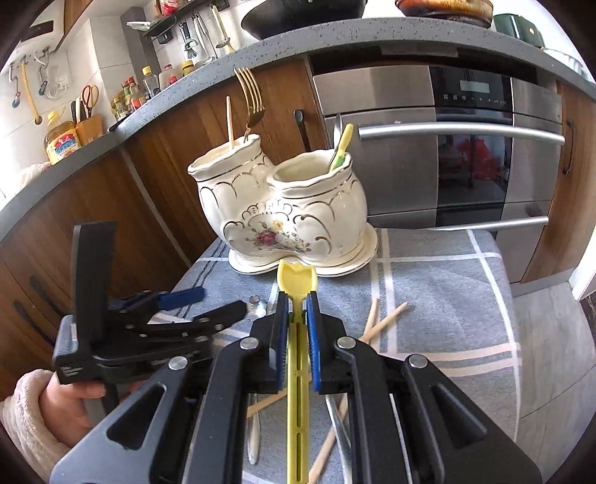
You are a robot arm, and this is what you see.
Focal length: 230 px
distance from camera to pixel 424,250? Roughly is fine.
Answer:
24 cm
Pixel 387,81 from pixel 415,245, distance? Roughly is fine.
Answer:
27 cm
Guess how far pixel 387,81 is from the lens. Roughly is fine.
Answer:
28 cm
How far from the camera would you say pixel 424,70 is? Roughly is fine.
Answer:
25 cm
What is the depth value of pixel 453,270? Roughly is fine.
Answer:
20 cm
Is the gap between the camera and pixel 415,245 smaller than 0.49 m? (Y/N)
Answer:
Y
